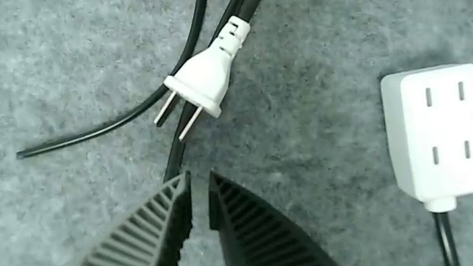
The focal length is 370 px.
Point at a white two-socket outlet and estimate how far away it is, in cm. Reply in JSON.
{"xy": [434, 137], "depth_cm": 11.8}
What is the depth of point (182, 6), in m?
0.135
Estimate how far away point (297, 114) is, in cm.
13.5
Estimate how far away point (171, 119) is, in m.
0.133
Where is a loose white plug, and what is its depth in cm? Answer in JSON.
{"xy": [204, 81], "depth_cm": 12.1}
